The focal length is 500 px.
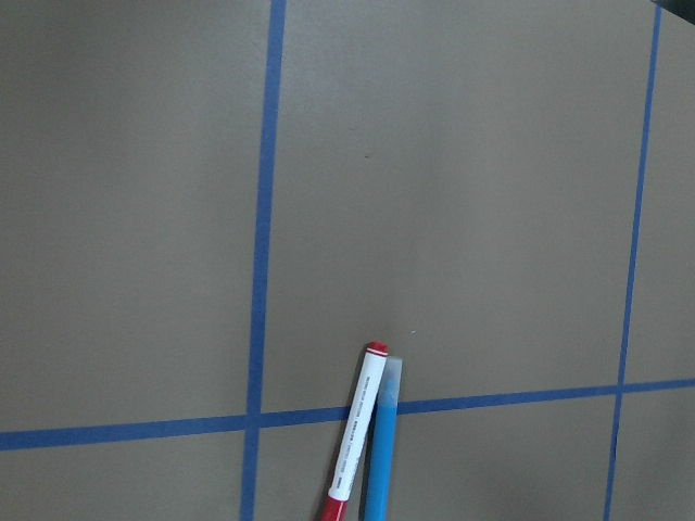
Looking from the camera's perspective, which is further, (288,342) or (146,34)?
(288,342)

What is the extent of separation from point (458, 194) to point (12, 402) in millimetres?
327

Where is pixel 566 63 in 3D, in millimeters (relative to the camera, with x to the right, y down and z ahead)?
(197, -180, 454)

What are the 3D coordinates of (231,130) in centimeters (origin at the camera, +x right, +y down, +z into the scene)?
(-7.2, -8.2, 31.5)

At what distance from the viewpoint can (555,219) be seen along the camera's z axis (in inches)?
18.09

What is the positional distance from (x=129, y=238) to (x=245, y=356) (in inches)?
4.05

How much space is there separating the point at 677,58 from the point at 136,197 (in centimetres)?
56.0

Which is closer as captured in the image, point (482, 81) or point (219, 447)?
point (219, 447)

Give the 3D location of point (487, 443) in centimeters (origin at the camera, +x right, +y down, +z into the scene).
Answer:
(12.0, 15.6, 43.5)

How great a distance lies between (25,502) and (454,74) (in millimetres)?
400

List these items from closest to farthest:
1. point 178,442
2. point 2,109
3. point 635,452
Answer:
point 2,109
point 178,442
point 635,452

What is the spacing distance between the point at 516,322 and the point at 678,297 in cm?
25.1

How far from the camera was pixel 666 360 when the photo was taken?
1.827 feet

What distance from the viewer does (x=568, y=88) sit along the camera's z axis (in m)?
0.46

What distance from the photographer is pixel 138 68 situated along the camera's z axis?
288mm

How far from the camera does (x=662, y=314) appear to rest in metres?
0.55

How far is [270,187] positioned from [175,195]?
6.1 centimetres

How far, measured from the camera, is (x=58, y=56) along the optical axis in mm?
269

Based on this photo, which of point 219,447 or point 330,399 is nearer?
point 219,447

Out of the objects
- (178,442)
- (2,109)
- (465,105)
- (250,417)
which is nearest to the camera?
(2,109)

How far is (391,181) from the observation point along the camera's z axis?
14.70 inches

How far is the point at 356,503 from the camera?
1.230 ft

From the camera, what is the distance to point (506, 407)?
1.455ft
